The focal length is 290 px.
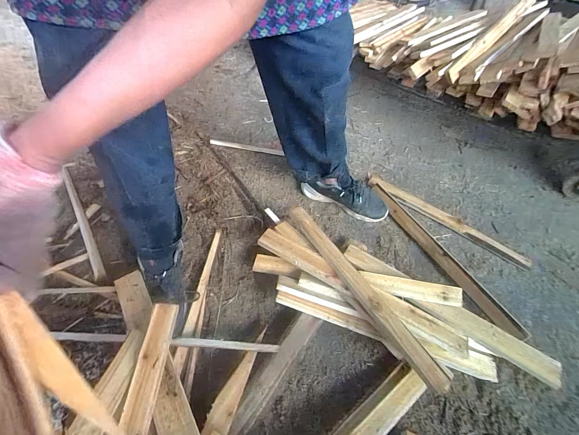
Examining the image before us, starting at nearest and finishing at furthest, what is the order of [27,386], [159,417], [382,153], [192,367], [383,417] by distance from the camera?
[27,386] < [159,417] < [383,417] < [192,367] < [382,153]

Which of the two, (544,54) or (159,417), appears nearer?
(159,417)

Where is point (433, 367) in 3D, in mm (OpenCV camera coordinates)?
(258, 267, 513)

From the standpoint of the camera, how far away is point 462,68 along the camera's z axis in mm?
829

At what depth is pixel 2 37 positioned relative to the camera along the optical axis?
1.697m

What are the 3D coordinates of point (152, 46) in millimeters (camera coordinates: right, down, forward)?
(-126, -157, 264)

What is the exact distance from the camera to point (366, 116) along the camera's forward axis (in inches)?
48.03

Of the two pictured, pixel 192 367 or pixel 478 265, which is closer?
pixel 192 367

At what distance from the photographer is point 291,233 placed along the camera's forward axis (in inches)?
29.22

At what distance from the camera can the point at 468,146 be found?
3.603 ft

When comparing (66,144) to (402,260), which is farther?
(402,260)

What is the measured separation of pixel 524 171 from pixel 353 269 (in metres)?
0.793

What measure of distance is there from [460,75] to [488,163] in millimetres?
391

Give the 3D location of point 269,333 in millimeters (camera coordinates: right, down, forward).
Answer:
(-46, 259, 646)

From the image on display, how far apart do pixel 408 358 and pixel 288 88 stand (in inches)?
23.30

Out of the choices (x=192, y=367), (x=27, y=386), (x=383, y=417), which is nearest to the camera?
(x=27, y=386)

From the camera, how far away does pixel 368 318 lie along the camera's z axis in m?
0.608

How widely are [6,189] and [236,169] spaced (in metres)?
0.759

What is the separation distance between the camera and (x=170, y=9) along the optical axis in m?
0.256

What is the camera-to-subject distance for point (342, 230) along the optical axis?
856 mm

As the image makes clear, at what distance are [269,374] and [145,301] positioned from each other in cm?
29.5

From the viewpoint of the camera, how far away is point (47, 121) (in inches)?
10.24

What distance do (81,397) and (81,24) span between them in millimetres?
436
